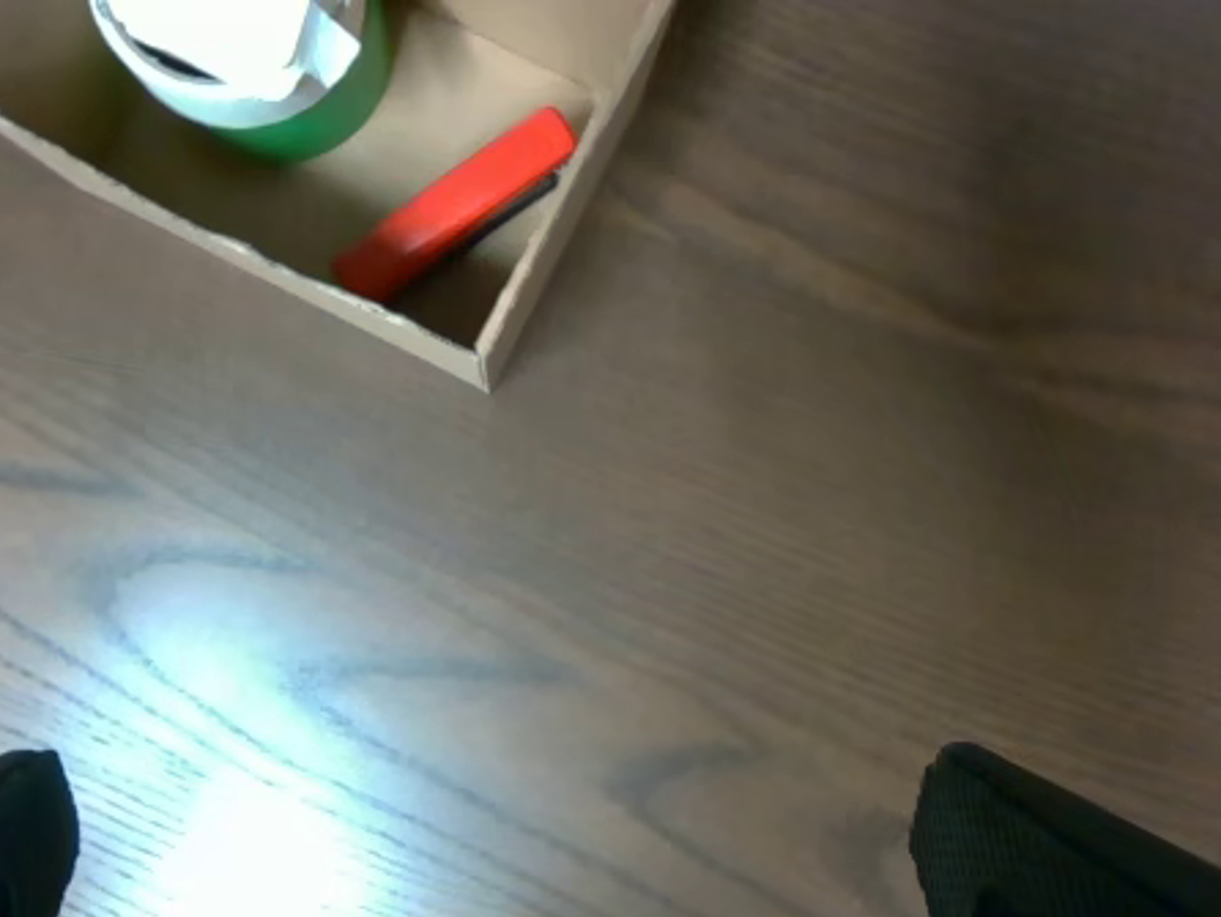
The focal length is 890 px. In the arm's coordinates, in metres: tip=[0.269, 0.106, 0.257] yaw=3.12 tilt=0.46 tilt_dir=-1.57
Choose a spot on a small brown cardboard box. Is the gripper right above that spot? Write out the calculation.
Small brown cardboard box: pixel (499, 58)
Spot straight below the gripper: (497, 594)
Gap right in the image ≈ -0.001 m
Gap up in the image ≈ 0.219 m
Image right, in the arm's axes = (cos(yaw), sin(yaw)) = (cos(3.12), sin(3.12)) = (-1.000, 0.022)
Image up, in the arm's axes = (-sin(yaw), cos(yaw)) = (-0.022, -1.000)
Move = gap right * image right + gap up * image up = -0.001 * (-1.000, 0.022) + 0.219 * (-0.022, -1.000) = (-0.004, -0.219) m
Goal = tip + move = (0.269, 0.106) + (-0.004, -0.219) = (0.265, -0.113) m
Length of the move = sqrt((-0.004)^2 + (-0.219)^2) = 0.219 m
Lined up (within 0.02 m)? 0.219 >= 0.02, so no
